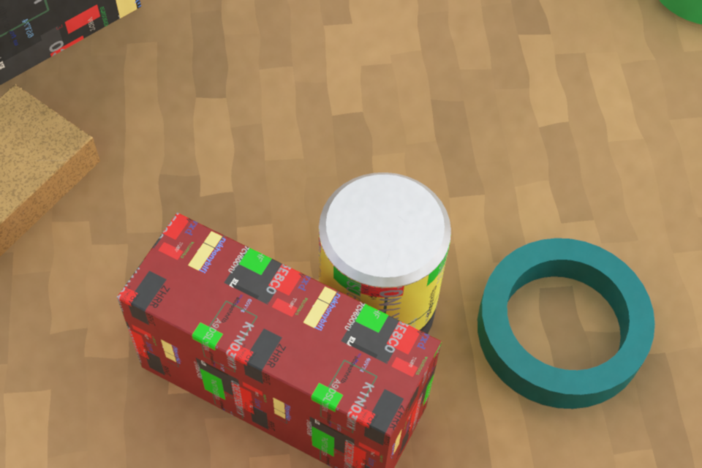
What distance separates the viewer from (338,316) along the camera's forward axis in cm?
60.1

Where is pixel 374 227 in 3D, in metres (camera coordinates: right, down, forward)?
(0.013, -0.003, 0.617)

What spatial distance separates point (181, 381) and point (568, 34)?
39.1 cm

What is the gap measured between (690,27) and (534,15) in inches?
4.62

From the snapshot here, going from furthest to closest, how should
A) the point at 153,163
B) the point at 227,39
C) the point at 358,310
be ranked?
the point at 227,39 → the point at 153,163 → the point at 358,310

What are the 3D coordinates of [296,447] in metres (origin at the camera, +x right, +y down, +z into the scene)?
(-0.033, 0.127, 0.664)

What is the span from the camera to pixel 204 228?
24.65 inches

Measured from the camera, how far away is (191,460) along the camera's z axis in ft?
2.17

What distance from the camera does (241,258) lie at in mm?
617

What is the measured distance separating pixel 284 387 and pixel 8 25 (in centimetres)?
34.3

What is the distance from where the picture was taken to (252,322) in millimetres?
598

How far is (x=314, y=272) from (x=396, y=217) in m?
0.12

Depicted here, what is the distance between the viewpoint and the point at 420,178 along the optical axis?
2.509 ft

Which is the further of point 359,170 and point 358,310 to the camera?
point 359,170

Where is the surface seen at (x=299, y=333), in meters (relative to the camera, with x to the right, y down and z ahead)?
(-0.028, 0.053, 0.596)

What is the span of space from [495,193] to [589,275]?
0.291 feet

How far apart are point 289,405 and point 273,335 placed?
4.2 centimetres

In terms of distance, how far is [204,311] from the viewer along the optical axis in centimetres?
60.1

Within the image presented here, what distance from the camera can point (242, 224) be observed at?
74.3cm

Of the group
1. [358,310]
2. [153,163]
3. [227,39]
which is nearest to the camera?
[358,310]

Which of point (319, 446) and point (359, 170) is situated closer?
point (319, 446)

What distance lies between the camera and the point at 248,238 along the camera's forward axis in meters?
0.74

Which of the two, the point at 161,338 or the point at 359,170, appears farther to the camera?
the point at 359,170
